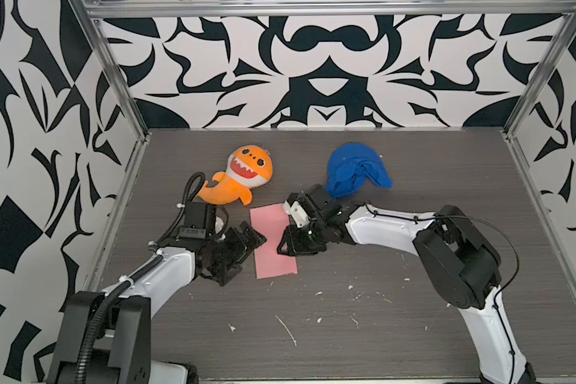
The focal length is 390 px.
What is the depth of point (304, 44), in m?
1.062
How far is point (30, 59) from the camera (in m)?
0.789
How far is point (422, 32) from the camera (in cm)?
103.6
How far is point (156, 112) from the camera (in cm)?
123.0
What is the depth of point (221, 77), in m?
1.146
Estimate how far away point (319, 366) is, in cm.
80.5
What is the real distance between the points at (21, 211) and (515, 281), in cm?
89.2
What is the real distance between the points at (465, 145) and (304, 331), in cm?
77.7
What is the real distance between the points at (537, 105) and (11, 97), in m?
1.322
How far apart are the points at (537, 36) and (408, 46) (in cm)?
33.5
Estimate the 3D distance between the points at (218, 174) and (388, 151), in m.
0.531
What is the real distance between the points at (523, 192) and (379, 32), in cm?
61.3
